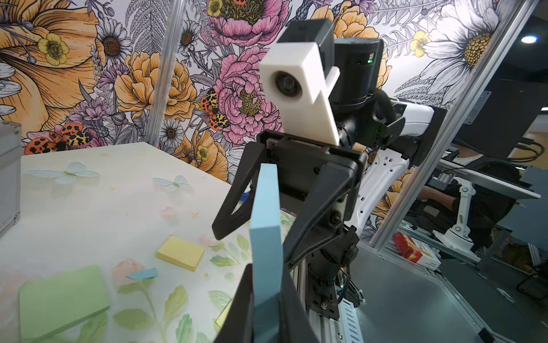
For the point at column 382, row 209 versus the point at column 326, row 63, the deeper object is the point at column 382, row 209.
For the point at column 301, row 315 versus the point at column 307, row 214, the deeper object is the point at column 307, row 214.
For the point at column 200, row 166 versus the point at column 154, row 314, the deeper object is the point at column 200, row 166.
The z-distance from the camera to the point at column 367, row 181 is 44.5 cm.
